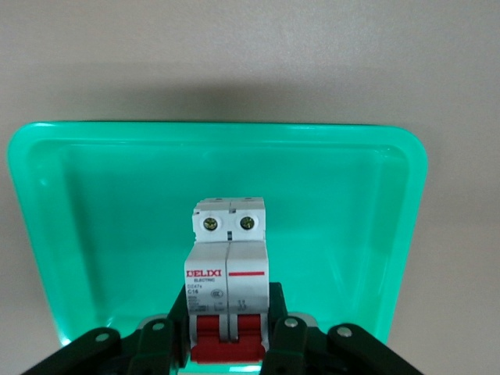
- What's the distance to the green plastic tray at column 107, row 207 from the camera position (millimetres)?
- About 284mm
